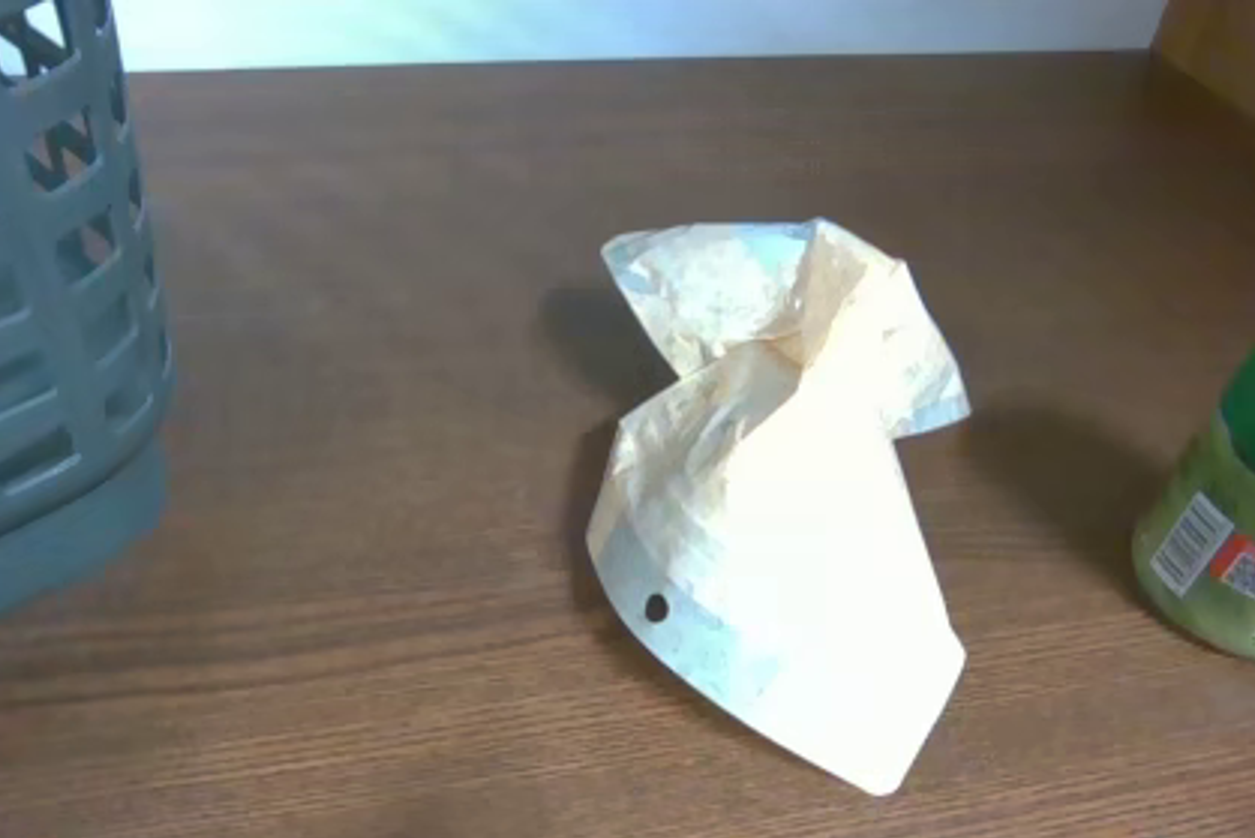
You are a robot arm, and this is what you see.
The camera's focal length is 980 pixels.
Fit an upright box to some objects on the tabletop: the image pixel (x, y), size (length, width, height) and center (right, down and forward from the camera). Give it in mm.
- crumpled white paper: [752, 524], [154, 121, 80], [39, 10, 283] mm

